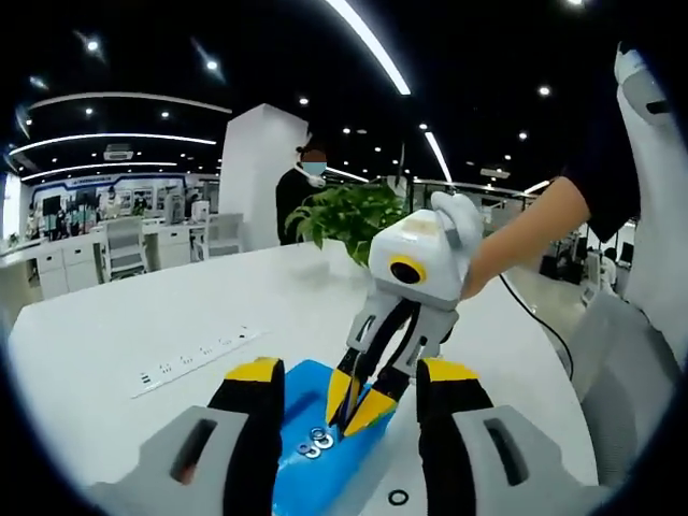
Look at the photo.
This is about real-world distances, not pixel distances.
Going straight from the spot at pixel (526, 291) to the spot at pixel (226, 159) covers 551 cm.
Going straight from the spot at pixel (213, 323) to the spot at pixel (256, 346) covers 13 cm.
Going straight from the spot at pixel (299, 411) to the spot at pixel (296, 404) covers 1 cm.
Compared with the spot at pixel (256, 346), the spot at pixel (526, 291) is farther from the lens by 273 cm.
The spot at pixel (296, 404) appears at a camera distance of 22 cm.
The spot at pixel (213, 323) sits 39 cm from the camera.
